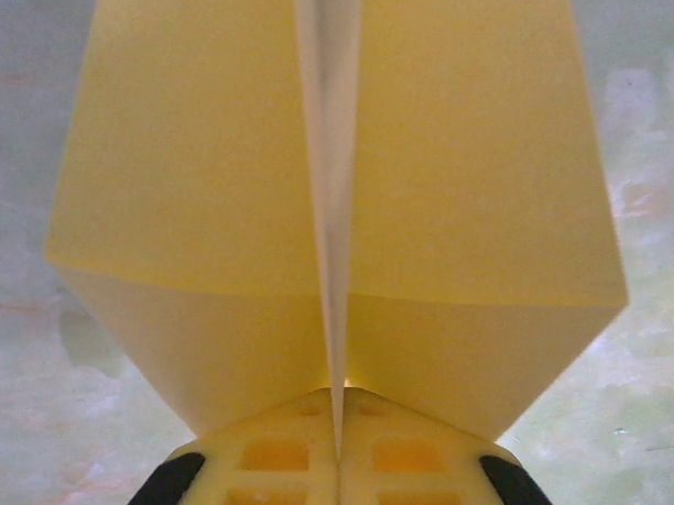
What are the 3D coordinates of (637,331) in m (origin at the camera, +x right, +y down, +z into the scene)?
(0.089, 0.023, 0.127)

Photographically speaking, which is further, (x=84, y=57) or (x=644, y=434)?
(x=644, y=434)

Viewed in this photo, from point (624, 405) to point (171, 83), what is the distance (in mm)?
157

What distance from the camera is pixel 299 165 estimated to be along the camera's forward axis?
0.083 m

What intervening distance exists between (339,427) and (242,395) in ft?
0.076

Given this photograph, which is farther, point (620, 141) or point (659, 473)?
point (659, 473)

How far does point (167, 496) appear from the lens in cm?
5.5

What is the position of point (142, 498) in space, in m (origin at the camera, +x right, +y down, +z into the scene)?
(-0.025, 0.031, 0.055)

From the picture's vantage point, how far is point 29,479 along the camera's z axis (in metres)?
0.116

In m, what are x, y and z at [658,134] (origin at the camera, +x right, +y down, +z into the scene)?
(0.080, -0.029, 0.107)

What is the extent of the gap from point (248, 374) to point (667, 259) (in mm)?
117

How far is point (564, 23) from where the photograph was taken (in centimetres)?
9.5

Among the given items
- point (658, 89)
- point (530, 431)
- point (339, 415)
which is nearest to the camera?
point (339, 415)

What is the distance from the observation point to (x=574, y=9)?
0.094m

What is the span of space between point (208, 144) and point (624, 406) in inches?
5.74

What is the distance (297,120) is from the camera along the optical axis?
0.272 feet

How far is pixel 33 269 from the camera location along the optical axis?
3.84 inches

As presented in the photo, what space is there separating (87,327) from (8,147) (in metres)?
0.044

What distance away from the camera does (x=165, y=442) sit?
4.65 inches

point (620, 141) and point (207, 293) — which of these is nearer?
point (207, 293)

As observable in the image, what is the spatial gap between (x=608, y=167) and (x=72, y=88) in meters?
0.125

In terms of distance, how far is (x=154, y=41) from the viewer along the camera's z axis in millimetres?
79

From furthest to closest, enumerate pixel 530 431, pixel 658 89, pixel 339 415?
pixel 530 431 → pixel 658 89 → pixel 339 415
